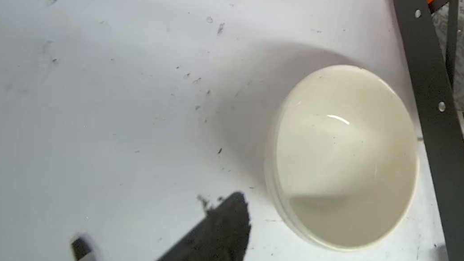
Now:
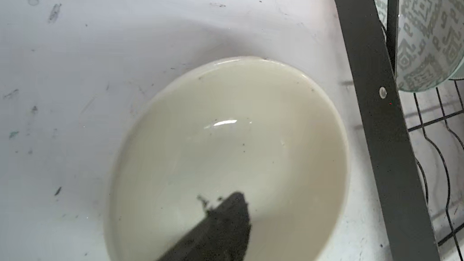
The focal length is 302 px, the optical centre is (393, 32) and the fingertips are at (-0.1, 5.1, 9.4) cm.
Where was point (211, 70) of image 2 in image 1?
[327, 72]
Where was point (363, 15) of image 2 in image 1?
[426, 43]
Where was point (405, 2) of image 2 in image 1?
[457, 36]
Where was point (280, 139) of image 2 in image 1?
[364, 134]
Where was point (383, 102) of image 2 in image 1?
[442, 114]
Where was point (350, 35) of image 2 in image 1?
[414, 60]
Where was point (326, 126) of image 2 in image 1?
[400, 126]
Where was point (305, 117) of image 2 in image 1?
[384, 117]
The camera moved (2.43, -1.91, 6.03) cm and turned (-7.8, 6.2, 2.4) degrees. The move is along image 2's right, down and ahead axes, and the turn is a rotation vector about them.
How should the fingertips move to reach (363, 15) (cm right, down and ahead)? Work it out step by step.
Match in image 1: (426, 43)
Lens distortion: small
Corrected for the turn = (426, 43) rotated by (7.8, -6.2, -2.4) degrees = (393, 1)
Disparity in x = 393 − 363 = 30 px
Pixels from centre = 393 − 393 = 0 px
Depth = (focal length × move right − pixels from centre × move ahead) / disparity = (302 × 2.43 − 0 × 6.03) / 30 = (733.86 − 0) / 30 = 733.86 / 30 = 24.5 cm
Right of the camera = (x − centre x) × depth / focal length = (363 − 393) × 24.5 / 302 = -2.4 cm
Down from the camera = (y − centre y) × depth / focal length = (15 − 32) × 24.5 / 302 = -1.4 cm
Offset = (right, down, depth) − fingertips = (-2.4, -1.4, 24.5) − (-0.1, 5.1, 9.4) = (-2.3, -6.5, 15.1) cm
Between the fingers? no
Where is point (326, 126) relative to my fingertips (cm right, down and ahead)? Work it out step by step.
Match in image 1: (400, 126)
Lens distortion: small
Corrected for the turn = (400, 126) rotated by (7.8, -6.2, -2.4) degrees = (370, 83)
Disparity in x = 370 − 326 = 44 px
Pixels from centre = 370 − 393 = -23 px
Depth = (focal length × move right − pixels from centre × move ahead) / disparity = (302 × 2.43 − (-23) × 6.03) / 44 = (733.86 − (-138.69)) / 44 = 872.55 / 44 = 19.8 cm
Right of the camera ≈ -4.4 cm
Down from the camera ≈ 5.8 cm
Offset = (right, down, depth) − fingertips = (-4.4, 5.8, 19.8) − (-0.1, 5.1, 9.4) = (-4.3, 0.7, 10.4) cm
Between the fingers? no
